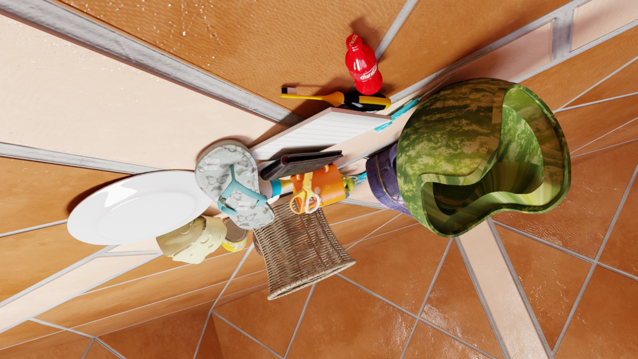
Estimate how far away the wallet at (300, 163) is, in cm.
79.2
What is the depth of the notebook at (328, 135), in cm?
71.9
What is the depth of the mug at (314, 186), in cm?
93.5
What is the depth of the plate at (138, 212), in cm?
77.9
